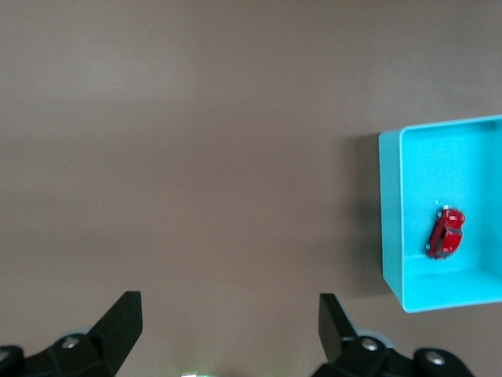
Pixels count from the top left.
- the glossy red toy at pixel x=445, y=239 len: 10 cm
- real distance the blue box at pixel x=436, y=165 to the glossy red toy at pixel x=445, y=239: 14 cm
